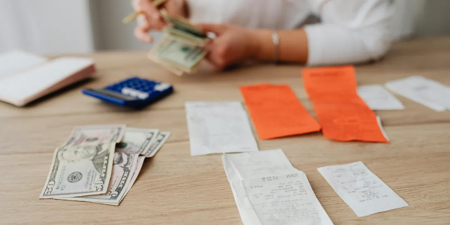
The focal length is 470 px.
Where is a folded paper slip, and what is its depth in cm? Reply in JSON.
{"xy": [341, 105], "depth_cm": 68.5}
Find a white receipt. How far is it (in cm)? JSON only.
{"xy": [361, 188], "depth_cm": 51.3}
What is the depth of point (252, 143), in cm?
58.7
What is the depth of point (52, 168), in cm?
53.1
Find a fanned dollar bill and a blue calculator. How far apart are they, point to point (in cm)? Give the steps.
Fanned dollar bill: pixel (116, 180), depth ≈ 51.7 cm
Blue calculator: pixel (131, 93), depth ≈ 68.8 cm
Gap in the image plane ≈ 10.4 cm
Depth gap = 68.8 − 51.7 = 17.1 cm
Distance = √(gap in the image plane² + depth gap²) = √(10.4² + 17.1²) = 20.0 cm
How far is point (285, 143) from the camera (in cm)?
59.4
